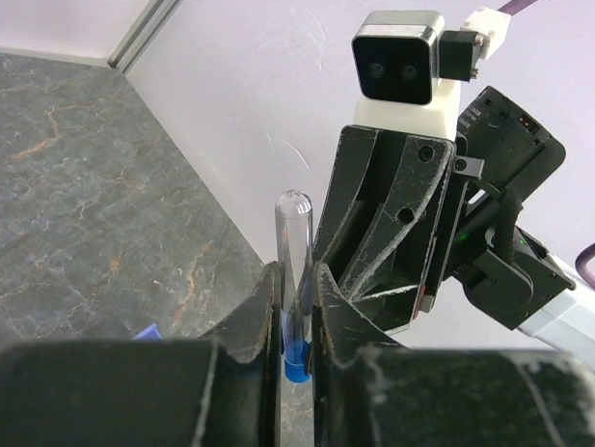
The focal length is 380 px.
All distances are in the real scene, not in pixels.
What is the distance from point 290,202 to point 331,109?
55.4 centimetres

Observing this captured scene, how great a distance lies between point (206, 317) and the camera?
0.528m

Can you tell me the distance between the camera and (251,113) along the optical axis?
685 mm

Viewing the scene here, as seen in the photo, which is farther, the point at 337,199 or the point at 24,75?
the point at 24,75

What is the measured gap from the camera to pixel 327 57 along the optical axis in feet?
2.030

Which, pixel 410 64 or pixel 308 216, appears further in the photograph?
pixel 410 64

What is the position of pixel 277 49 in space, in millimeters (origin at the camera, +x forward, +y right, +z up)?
(640, -34, 294)

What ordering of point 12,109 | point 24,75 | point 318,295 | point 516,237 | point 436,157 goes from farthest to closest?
point 24,75, point 12,109, point 516,237, point 436,157, point 318,295

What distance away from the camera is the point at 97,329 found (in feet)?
1.324

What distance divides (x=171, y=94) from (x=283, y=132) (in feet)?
0.775

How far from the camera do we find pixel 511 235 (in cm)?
25.4

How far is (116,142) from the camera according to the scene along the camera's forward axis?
23.09 inches

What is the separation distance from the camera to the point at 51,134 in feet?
1.645

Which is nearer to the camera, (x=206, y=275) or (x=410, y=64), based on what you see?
(x=410, y=64)

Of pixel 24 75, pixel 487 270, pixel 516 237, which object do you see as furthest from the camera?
pixel 24 75

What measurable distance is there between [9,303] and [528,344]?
0.753 meters

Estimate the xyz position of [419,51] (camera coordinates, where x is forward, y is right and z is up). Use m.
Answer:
(0.183, 0.059, 0.084)

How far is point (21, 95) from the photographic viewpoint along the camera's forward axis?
1.645 feet

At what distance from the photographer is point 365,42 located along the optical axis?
7.68 inches

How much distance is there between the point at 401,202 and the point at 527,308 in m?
0.168

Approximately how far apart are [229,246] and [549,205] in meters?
0.519

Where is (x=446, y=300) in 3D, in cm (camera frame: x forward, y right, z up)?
(67.5, 27.0, -13.9)

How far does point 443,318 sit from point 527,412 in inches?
28.40
